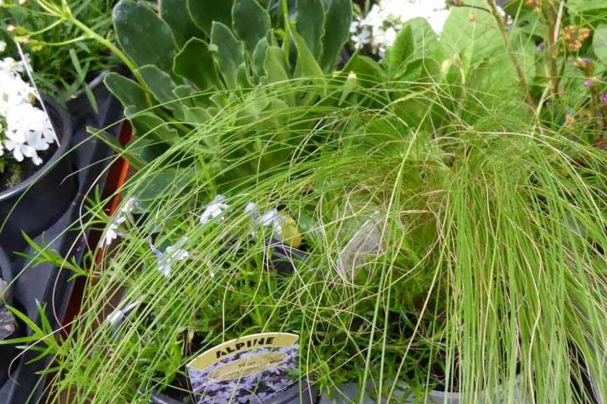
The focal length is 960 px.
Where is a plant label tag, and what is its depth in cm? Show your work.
Pixel: (245, 364)
Endpoints: (189, 378), (297, 352)
Apparent size = √((297 - 189)² + (378 - 352)²) = 111 px
Real size ≈ 7.1 cm
Distance from the camera = focal length × real size / apparent size = 960 × 7.1 / 111 = 61.4 cm
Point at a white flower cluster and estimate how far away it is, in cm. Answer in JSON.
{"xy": [407, 2], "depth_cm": 84.9}
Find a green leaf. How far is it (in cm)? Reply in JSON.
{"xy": [336, 29], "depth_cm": 75.8}
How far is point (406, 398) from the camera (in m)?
0.630
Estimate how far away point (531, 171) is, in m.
0.649
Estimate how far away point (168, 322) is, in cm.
64.2
